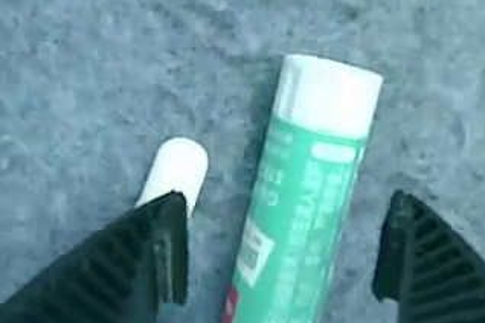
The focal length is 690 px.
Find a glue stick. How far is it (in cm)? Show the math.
Location: (327, 98)
Opposite edges: (240, 247), (332, 269)
Size in the image = sqrt((332 - 240)^2 + (269 - 247)^2) = 95 px
Physical size: about 1.9 cm
Distance from the camera = focal length * physical size / size in the image = 690 * 1.9 / 95 = 13.8 cm
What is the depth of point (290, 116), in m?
0.133
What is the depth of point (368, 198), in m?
0.149
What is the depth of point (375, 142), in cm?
14.8
